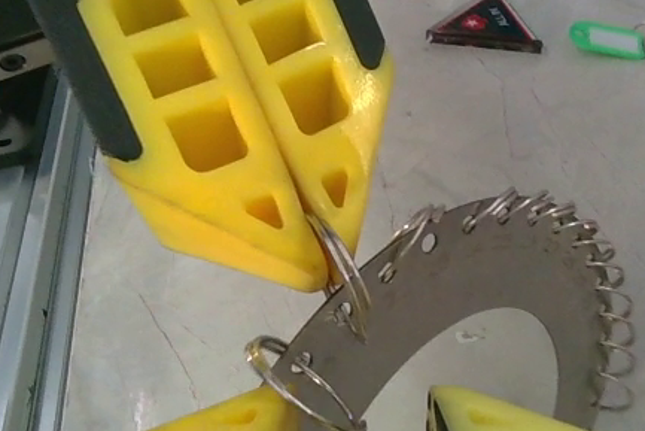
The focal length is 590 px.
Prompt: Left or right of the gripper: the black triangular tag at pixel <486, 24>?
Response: Right

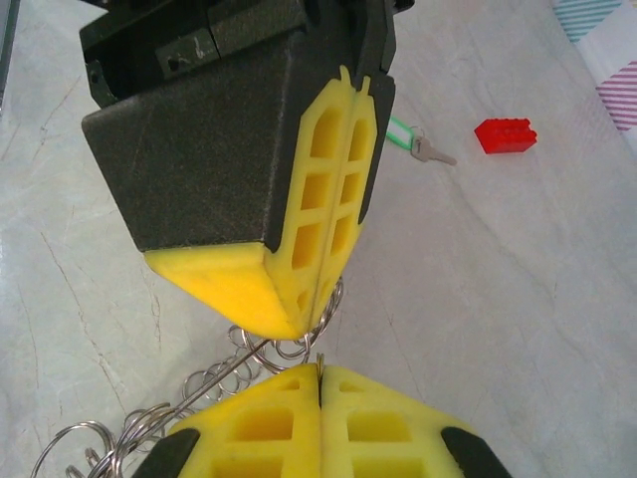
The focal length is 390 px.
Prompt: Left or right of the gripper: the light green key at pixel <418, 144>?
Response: Right

